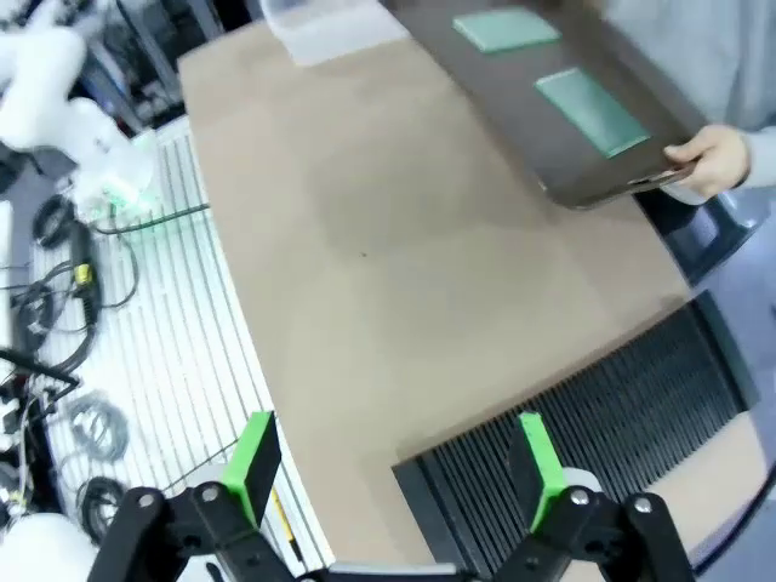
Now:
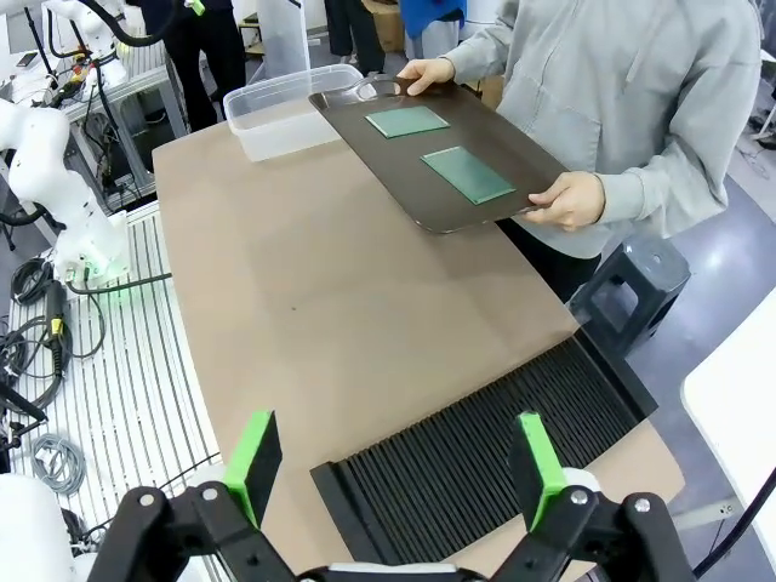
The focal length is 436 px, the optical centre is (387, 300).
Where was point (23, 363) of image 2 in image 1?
[51, 316]
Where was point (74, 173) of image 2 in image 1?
[84, 103]
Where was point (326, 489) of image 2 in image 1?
[409, 484]
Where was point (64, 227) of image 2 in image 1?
[79, 164]
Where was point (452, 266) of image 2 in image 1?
[552, 205]
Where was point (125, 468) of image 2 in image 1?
[172, 432]
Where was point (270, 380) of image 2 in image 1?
[339, 346]
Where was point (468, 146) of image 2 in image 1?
[587, 68]
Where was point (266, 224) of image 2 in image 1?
[323, 146]
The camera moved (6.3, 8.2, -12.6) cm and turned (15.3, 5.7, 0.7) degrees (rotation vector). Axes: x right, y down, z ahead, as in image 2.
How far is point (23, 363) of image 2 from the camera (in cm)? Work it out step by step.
Match in image 1: (51, 316)
Lens distortion: too large to triangulate
Estimated depth ≈ 75.8 cm
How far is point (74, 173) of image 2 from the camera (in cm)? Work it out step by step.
Match in image 1: (84, 103)
Lens distortion: too large to triangulate
Estimated depth ≈ 73.8 cm
